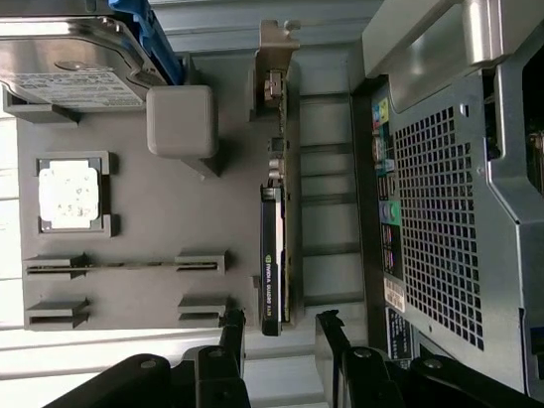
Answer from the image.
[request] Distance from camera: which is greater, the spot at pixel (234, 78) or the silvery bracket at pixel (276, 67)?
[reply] the spot at pixel (234, 78)
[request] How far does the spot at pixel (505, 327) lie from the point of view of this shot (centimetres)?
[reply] 15.6 cm
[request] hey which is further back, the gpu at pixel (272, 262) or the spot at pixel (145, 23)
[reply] the gpu at pixel (272, 262)
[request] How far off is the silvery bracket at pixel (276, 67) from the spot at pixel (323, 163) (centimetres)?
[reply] 11.3 cm
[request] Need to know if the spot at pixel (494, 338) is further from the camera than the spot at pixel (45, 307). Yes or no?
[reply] no
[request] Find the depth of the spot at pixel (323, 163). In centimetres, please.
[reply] 31.1 cm
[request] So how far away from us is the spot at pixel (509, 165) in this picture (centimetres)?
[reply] 16.0 cm
